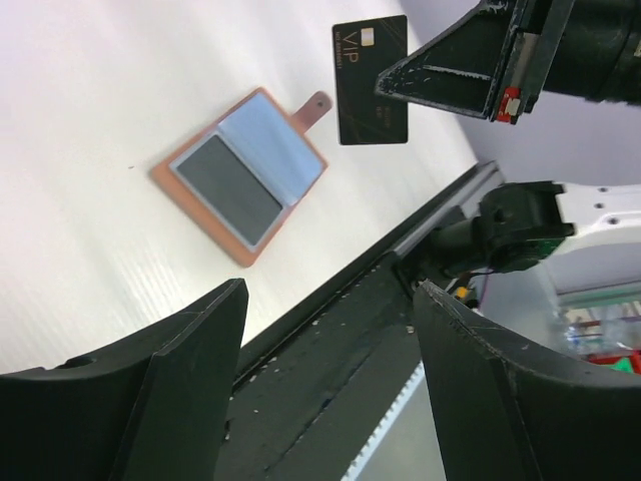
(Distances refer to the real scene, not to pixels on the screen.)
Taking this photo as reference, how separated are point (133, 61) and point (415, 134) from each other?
0.38 metres

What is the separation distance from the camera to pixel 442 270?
48.3cm

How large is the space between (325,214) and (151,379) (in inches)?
13.03

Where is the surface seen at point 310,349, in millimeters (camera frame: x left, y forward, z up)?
(13, 339, -94)

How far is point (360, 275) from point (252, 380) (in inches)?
6.34

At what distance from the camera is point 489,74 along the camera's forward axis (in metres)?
0.24

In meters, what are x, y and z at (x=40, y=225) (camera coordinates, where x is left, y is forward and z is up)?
(0.173, 0.235, 0.009)

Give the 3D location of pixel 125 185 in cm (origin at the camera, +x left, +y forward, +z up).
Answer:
(14.1, 27.4, 3.9)

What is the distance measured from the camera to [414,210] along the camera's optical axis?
51.0 cm

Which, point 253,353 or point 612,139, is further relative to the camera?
point 612,139

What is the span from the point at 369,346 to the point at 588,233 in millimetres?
242

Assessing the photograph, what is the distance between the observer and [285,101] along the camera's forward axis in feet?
1.33

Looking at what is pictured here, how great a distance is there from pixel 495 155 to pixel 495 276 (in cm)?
24.9

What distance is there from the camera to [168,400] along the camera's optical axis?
3.19 inches

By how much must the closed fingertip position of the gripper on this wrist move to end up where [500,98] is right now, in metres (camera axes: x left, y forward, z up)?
(-0.103, 0.082, 0.104)

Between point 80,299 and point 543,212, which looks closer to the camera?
point 80,299

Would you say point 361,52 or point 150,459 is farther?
point 361,52

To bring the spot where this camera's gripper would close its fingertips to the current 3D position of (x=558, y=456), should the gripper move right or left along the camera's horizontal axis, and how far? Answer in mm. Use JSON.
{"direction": "right", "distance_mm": 34}

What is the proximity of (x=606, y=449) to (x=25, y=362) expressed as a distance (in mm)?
262

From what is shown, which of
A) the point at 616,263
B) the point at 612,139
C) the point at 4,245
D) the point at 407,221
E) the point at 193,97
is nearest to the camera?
the point at 4,245

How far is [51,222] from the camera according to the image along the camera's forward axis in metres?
0.24

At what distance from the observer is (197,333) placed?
97mm

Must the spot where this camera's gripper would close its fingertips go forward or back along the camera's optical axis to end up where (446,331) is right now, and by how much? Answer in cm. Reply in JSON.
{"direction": "back", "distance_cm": 4.1}

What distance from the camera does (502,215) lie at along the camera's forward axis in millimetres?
405

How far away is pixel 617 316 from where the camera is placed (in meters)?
0.69

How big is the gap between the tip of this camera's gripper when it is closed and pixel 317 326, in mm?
210

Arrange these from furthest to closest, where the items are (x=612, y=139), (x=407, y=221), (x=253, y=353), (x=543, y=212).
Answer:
1. (x=612, y=139)
2. (x=407, y=221)
3. (x=543, y=212)
4. (x=253, y=353)
